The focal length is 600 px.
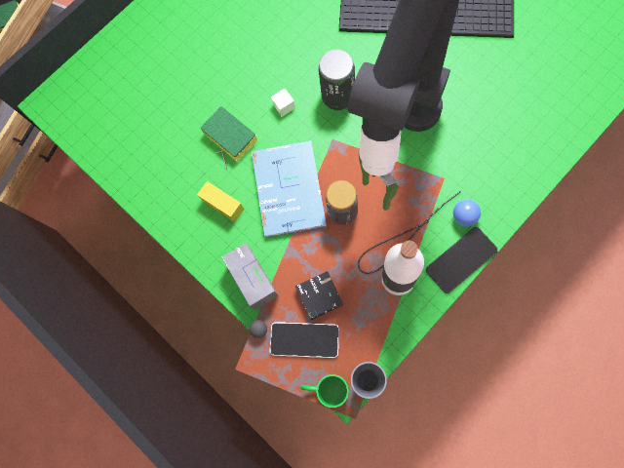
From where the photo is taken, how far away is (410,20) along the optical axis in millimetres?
874

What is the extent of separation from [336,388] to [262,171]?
1.719 feet

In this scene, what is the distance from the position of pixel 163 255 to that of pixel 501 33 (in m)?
1.256

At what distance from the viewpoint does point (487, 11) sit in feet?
4.846

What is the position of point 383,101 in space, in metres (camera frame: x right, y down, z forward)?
(0.113, -0.209, 0.943)

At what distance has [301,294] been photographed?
4.330ft

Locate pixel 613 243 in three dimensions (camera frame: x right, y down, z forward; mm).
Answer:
(984, 31, 1921)

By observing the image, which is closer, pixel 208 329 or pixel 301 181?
pixel 301 181

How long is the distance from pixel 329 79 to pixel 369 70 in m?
0.379

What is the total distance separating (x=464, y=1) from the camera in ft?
4.873

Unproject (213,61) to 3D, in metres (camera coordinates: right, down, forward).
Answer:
(-0.249, -0.433, 1.514)

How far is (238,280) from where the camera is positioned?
4.248ft

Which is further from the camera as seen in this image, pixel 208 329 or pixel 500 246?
pixel 208 329

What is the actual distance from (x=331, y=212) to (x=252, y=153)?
26.0cm

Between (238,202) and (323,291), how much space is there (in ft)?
0.918

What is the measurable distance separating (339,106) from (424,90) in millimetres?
238

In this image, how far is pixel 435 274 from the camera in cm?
133.1

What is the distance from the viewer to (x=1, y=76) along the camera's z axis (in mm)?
1424

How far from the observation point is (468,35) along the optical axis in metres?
1.474

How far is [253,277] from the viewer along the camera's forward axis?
129.4cm
